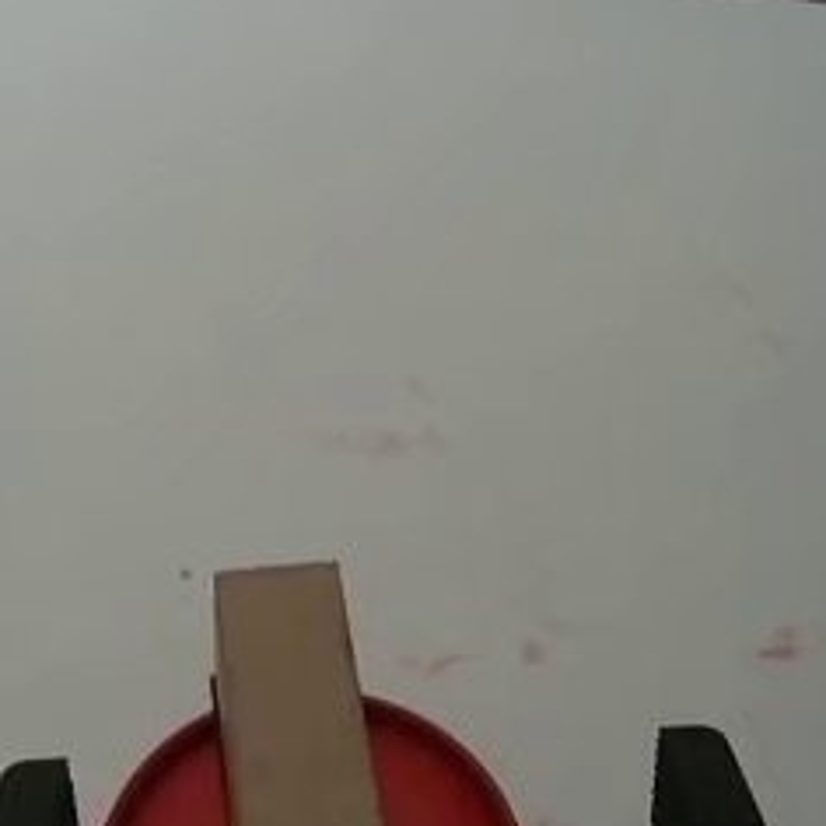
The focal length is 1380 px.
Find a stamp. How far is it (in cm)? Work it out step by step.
Position in the image: (292, 757)
Endpoints: (225, 769), (367, 751)
Apparent size = √((367 − 225)² + (769 − 751)²) = 143 px
Real size ≈ 1.9 cm
Distance = focal length × real size ÷ apparent size = 1380 × 1.9 ÷ 143 = 18.3 cm
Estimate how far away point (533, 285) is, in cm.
30.5
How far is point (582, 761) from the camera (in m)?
0.23
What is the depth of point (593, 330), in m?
0.30
